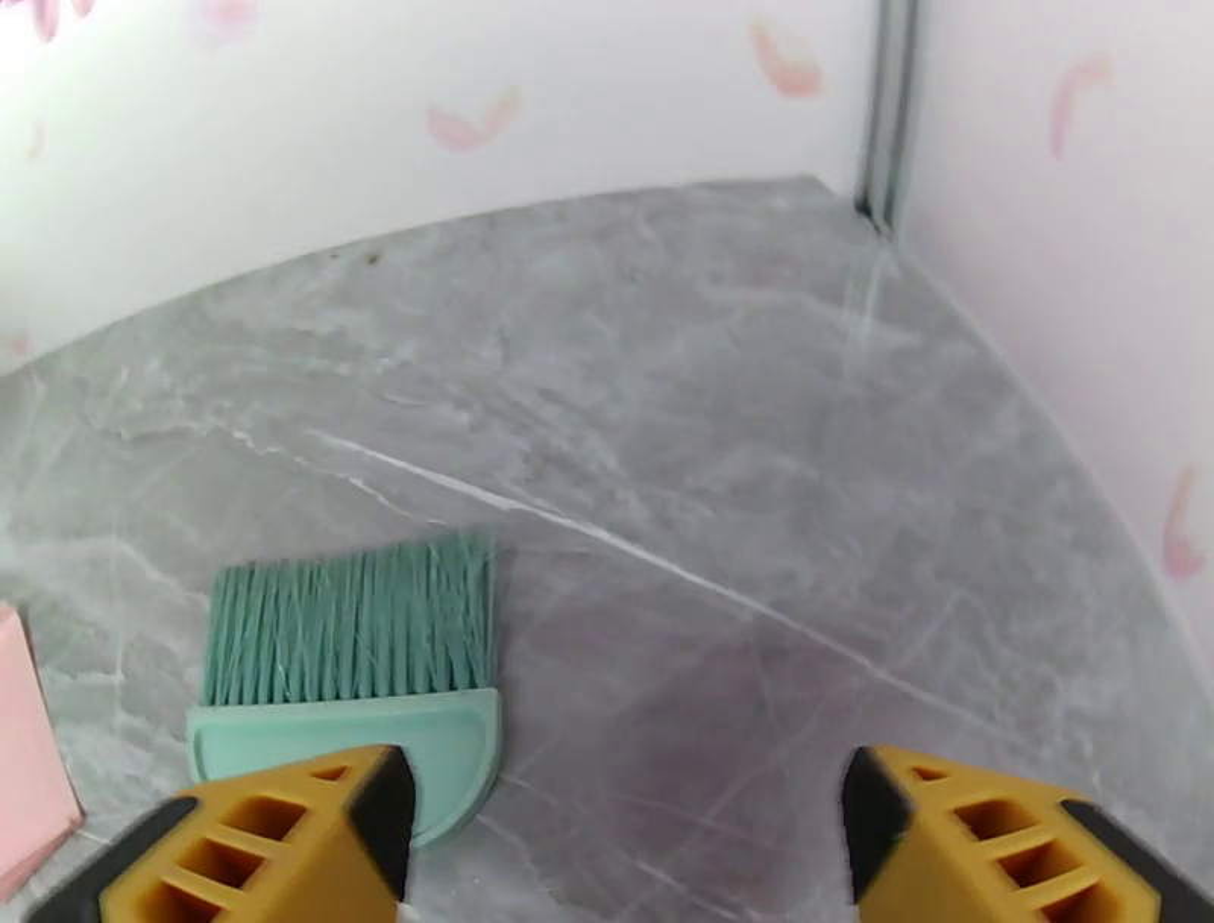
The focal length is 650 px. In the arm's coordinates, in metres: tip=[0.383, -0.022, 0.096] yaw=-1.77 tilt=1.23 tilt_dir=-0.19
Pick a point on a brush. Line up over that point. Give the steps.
Brush: at (357, 668)
Going straight down, the gripper lands at: (644, 857)
Error right in the image ≈ -0.099 m
Error up in the image ≈ 0.061 m
Image right, in the arm's axes = (cos(yaw), sin(yaw)) = (cos(-1.77), sin(-1.77)) = (-0.198, -0.980)
Image up, in the arm's axes = (-sin(yaw), cos(yaw)) = (0.980, -0.198)
Move = error right × image right + error up × image up = -0.099 × (-0.198, -0.980) + 0.061 × (0.980, -0.198) = (0.079, 0.085) m
Goal = tip + move = (0.383, -0.022) + (0.079, 0.085) = (0.462, 0.063) m
Length of the move = √(0.079² + 0.085²) = 0.116 m
Lined up before the move (within 0.02 m)? 0.116 ≥ 0.02, so no
